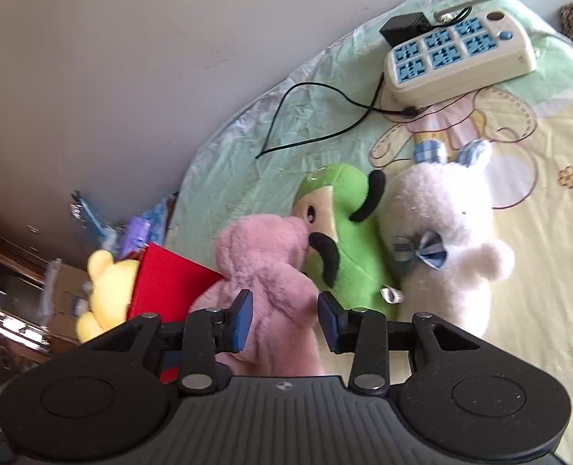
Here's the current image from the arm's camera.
the depth at the white plush?
14.2 centimetres.
What depth does the camera see the green plush at?
18.6 centimetres.
